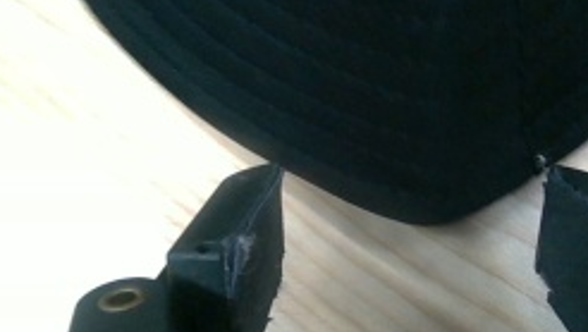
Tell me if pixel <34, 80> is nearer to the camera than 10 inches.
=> Yes
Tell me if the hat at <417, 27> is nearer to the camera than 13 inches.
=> Yes
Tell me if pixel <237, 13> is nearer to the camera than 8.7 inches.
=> Yes
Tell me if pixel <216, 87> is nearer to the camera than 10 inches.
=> Yes
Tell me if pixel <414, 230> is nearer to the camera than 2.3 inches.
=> No
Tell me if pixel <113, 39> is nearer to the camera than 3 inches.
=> No
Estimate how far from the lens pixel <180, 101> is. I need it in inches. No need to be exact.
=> ~6 inches
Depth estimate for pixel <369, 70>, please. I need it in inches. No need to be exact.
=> ~5 inches
